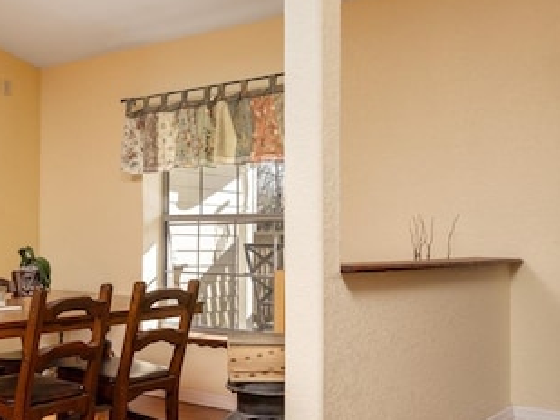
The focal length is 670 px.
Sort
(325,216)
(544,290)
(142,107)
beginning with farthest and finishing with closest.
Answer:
(142,107) > (544,290) > (325,216)

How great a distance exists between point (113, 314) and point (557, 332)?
2.14 metres

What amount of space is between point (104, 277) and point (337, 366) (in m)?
3.50

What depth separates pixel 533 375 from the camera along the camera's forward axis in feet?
10.4

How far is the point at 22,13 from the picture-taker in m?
4.86

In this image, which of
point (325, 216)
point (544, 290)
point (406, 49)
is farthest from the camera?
point (406, 49)

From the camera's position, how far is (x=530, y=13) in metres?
3.29

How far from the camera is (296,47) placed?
2.05 meters

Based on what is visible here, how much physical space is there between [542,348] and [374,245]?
110 centimetres

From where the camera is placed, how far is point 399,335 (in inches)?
91.4

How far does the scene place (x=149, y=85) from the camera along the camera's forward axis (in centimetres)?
499

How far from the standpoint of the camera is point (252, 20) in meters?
4.42

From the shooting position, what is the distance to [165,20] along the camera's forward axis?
460 cm

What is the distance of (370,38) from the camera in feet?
12.8

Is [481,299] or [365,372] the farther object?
[481,299]

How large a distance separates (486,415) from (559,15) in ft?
6.45

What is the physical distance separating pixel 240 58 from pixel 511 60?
6.06ft

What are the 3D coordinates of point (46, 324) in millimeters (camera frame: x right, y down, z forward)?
(-940, 475, 2839)

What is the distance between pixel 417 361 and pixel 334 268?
67 cm

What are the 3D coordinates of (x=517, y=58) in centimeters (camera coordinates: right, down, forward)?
(120, -76, 331)

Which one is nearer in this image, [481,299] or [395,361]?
[395,361]

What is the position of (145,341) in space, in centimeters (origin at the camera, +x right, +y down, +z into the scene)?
(-65, 65, 334)

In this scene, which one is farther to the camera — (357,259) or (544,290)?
(357,259)
